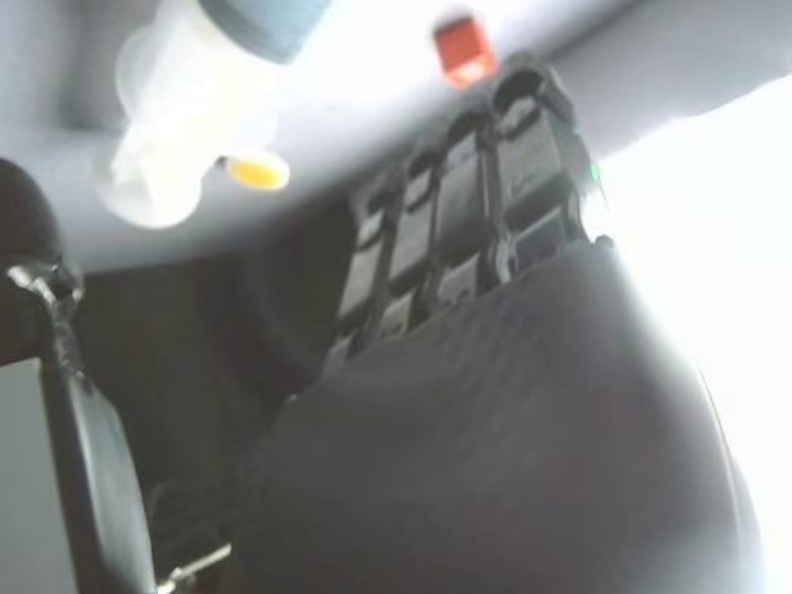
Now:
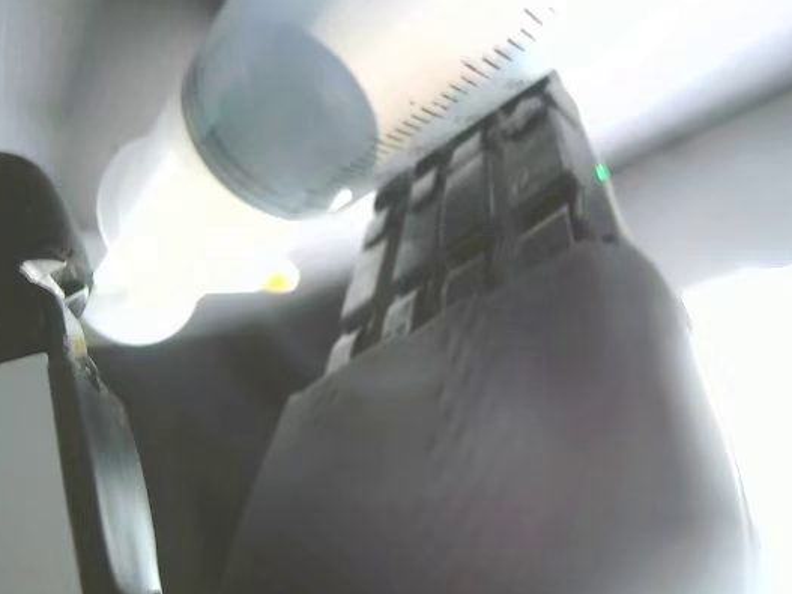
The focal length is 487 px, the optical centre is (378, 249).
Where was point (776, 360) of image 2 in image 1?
[703, 201]
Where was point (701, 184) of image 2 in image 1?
[640, 53]
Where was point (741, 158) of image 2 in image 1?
[673, 25]
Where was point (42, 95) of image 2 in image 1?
out of view
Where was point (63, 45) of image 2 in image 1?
out of view
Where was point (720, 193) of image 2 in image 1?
[656, 59]
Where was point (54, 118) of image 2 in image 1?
[71, 8]
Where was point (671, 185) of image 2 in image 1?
[615, 57]
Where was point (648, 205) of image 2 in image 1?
[596, 78]
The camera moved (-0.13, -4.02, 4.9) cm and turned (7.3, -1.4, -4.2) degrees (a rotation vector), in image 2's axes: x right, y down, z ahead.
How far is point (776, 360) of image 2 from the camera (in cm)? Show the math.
Same point in image 1: (703, 201)
Lens distortion: small
Corrected for the turn = (703, 201) rotated by (-7.3, 1.4, 4.2) degrees = (720, 288)
Parallax in y = 288 − 360 = -72 px
Pixels from centre = 288 − 249 = 39 px
Depth = (focal length × move down − pixels from centre × move ahead) ÷ parallax = (487 × (-4.02) − 39 × 4.9) ÷ (-72) = (-1957.74 − 191.1) ÷ (-72) = -2148.84 ÷ (-72) = 29.8 cm
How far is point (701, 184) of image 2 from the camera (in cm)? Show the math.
Same point in image 1: (640, 53)
Lens distortion: small
Corrected for the turn = (640, 53) rotated by (-7.3, 1.4, 4.2) degrees = (656, 139)
Parallax in x = 656 − 701 = -45 px
Pixels from centre = 656 − 378 = 278 px
Depth = (focal length × move right − pixels from centre × move ahead) ÷ parallax = (487 × (-0.13) − 278 × 4.9) ÷ (-45) = (-63.31 − 1362.2) ÷ (-45) = -1425.51 ÷ (-45) = 31.7 cm
